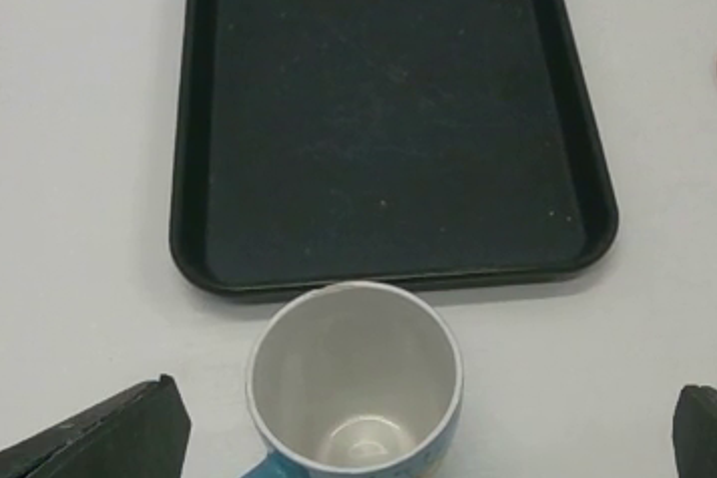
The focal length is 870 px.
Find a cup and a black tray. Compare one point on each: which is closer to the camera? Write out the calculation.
Cup: pixel (356, 374), depth ~ 39.3 cm
Black tray: pixel (392, 161), depth ~ 51.5 cm
Depths: 39.3 < 51.5
Answer: cup
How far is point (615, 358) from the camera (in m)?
0.456
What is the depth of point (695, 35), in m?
0.582
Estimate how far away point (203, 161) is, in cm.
50.5
